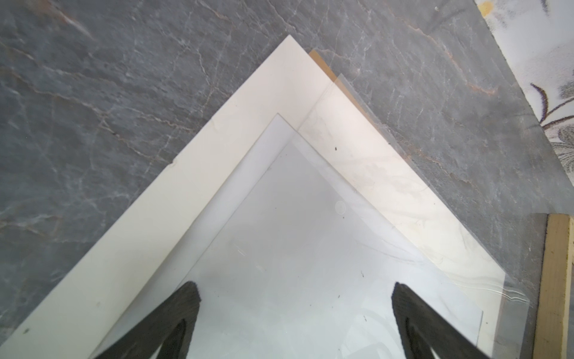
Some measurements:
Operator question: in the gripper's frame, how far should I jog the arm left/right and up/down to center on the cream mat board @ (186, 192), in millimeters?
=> The gripper should go 54 millimeters left and 35 millimeters up.
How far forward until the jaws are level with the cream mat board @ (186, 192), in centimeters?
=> 2.8 centimeters along the approach axis.
